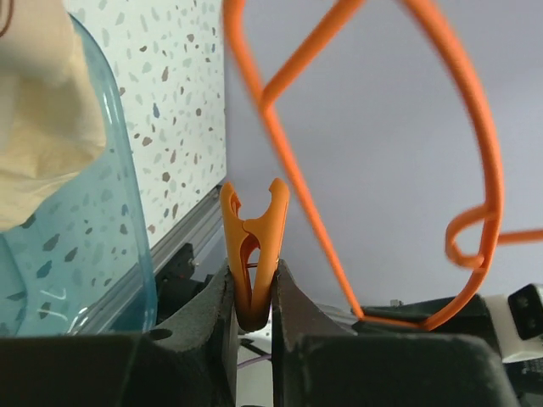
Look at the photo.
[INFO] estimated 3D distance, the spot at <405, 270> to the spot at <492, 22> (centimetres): 48
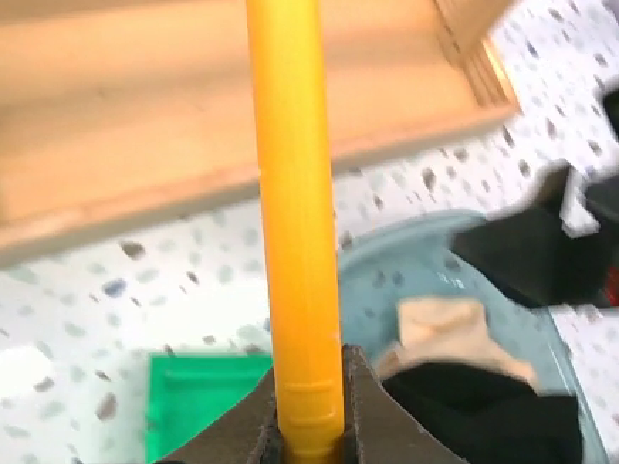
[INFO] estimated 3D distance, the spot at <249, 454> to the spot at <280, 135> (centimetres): 5
